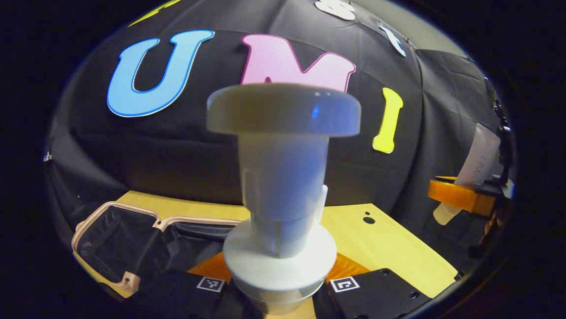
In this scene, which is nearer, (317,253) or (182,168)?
(317,253)

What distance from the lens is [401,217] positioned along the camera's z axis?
0.732m

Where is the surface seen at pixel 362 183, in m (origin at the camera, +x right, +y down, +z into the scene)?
(0.340, 0.112, 0.613)

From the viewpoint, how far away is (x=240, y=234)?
0.078 m

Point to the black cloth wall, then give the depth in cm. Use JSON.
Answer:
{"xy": [211, 161], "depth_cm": 41.4}

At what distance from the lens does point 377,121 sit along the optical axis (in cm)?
51.1

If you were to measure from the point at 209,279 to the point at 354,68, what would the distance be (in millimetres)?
620

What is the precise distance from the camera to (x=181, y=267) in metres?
0.210

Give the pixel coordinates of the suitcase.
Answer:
(112, 236)

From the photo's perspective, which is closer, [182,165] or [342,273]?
[342,273]

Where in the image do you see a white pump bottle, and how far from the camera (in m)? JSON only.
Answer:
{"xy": [280, 186], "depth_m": 0.049}

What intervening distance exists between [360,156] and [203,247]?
59.9 centimetres

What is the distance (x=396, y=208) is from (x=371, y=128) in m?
0.672

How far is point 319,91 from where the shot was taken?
38 millimetres

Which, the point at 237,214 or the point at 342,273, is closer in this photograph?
the point at 342,273

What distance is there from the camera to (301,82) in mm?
387

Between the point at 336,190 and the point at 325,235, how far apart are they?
1.789ft

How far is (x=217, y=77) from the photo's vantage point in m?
0.321

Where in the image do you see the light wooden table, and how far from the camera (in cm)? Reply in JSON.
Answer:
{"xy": [389, 240], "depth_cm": 42.9}

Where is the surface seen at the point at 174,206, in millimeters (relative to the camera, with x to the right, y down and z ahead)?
(-386, 181, 450)

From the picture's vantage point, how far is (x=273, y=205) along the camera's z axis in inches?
2.02
